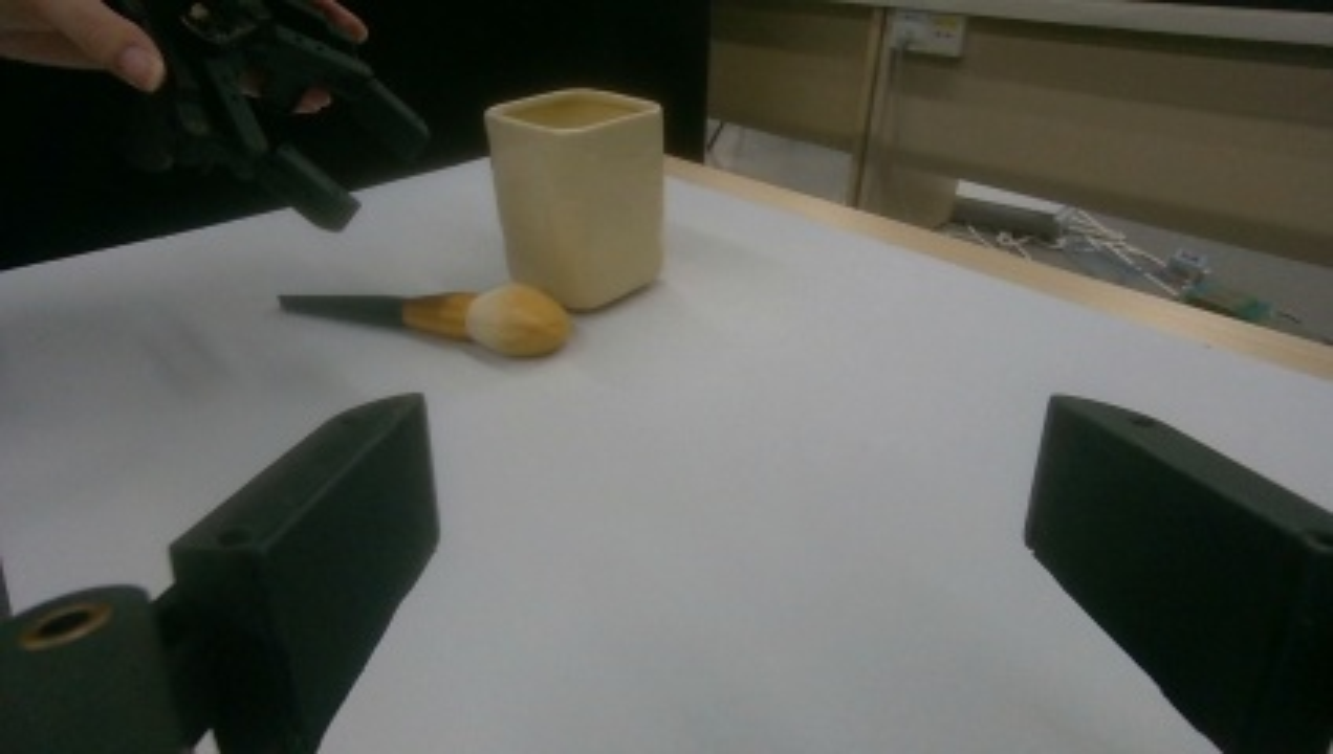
Q: Let's figure out how wide the cup is.
A: 3.8 inches
Q: Quick one: depth of the cup?
A: 13.8 inches
Q: What would a ruler say the cup is, lengthwise?
A: 5.6 inches
